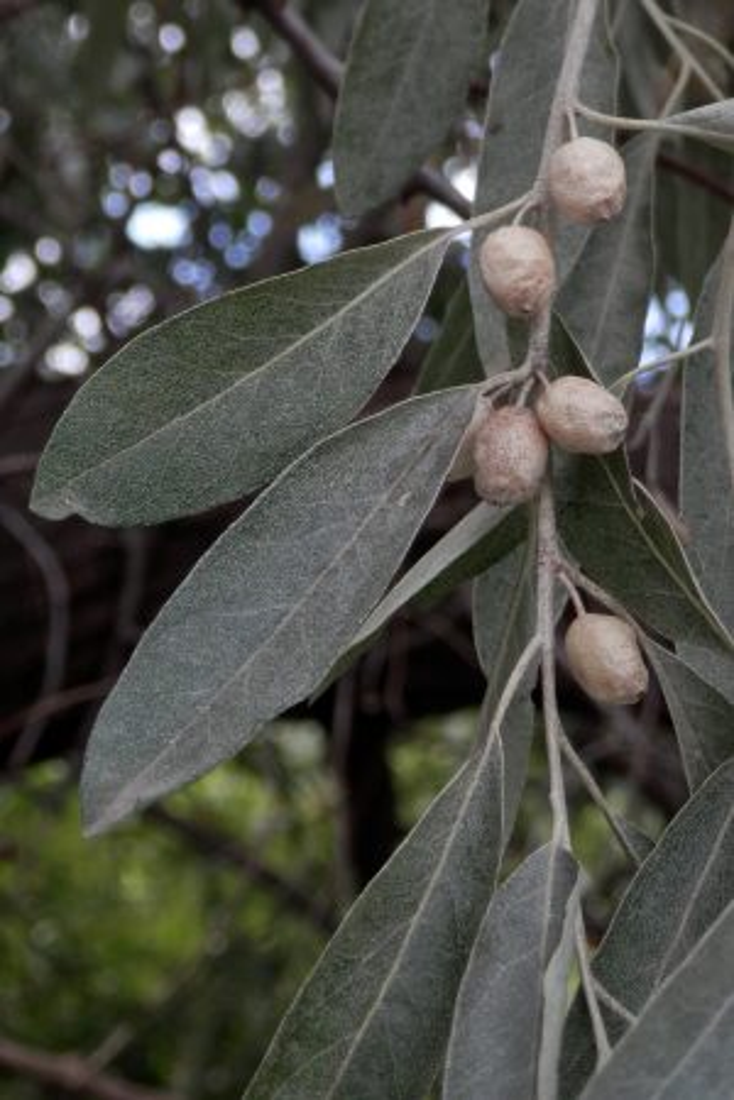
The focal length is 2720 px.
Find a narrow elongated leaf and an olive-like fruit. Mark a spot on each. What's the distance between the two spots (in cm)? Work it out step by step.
Narrow elongated leaf: at (270, 605), depth ≈ 31.8 cm
Olive-like fruit: at (510, 455), depth ≈ 31.6 cm
Gap in the image plane ≈ 3.3 cm
Depth gap = 31.8 − 31.6 = 0.2 cm
Total distance = √(gap in the image plane² + depth gap²) = √(3.3² + 0.2²) = 3.3 cm
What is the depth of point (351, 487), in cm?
32.6
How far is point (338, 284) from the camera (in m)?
0.34
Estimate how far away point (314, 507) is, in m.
0.32
